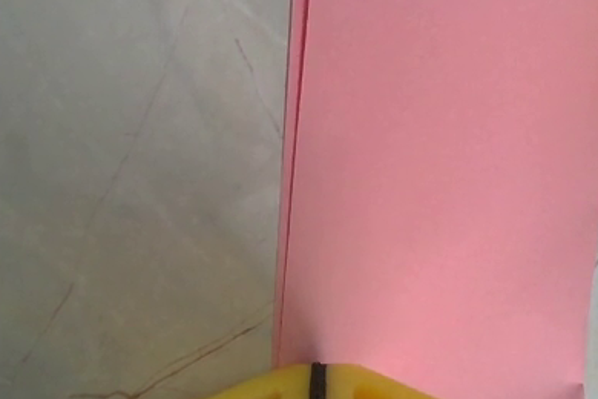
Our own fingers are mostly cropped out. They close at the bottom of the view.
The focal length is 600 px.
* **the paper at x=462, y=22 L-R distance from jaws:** Right: 0.9 in
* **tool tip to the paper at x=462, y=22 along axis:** 0.9 in
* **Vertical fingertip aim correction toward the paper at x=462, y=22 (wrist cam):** Up
